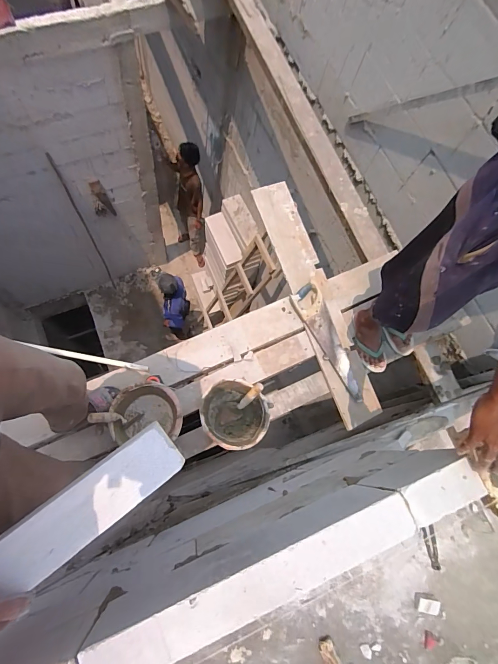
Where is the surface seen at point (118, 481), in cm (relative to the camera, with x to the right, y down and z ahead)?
(-18.4, 21.2, 45.1)

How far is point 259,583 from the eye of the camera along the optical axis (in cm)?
54.1

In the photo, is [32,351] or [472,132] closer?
[32,351]

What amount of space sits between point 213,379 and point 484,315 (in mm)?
1270

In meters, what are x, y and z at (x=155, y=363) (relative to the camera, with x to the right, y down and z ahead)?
(-0.391, 0.138, 1.386)

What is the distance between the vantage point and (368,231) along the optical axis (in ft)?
6.127

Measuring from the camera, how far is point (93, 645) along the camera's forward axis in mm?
477

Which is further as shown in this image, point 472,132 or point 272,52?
point 272,52

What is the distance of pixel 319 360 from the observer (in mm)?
1486

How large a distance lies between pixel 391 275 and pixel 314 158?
116.9 centimetres

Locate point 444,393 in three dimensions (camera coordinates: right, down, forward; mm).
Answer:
(847, 286, 1587)

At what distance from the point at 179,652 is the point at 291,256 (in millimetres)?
1415

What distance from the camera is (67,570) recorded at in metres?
1.132

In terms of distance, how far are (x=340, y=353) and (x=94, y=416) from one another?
3.234 feet

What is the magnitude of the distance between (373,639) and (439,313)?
1212 mm

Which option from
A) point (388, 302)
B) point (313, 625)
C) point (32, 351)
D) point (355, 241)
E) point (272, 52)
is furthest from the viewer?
point (272, 52)

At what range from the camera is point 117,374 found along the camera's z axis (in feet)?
4.449

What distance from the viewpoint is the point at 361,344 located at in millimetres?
1535

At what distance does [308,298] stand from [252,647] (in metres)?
1.363

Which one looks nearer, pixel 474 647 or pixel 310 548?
pixel 310 548

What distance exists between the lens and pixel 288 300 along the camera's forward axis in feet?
5.128

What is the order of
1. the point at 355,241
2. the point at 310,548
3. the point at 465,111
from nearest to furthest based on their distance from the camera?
1. the point at 310,548
2. the point at 465,111
3. the point at 355,241

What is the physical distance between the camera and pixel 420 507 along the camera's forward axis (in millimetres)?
636
